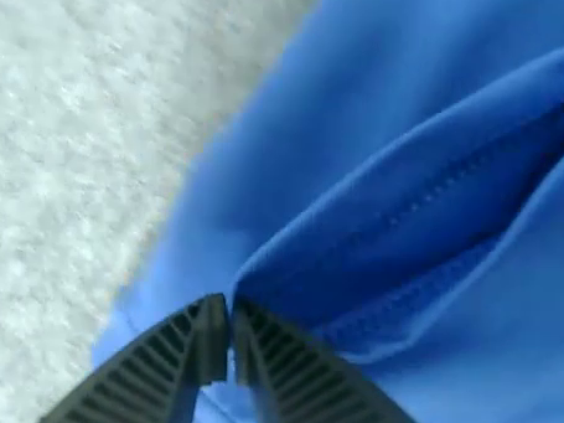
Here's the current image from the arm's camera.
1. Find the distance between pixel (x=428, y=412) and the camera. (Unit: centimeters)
Its depth is about 14 centimeters.
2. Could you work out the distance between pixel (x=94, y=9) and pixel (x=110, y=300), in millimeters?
Roughly 96 millimeters in a straight line.
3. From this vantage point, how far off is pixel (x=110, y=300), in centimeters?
Depth: 19 centimeters.
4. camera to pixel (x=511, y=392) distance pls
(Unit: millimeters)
Its depth is about 139 millimeters.
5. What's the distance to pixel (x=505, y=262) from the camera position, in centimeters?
14 centimeters.
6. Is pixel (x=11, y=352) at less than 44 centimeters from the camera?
yes
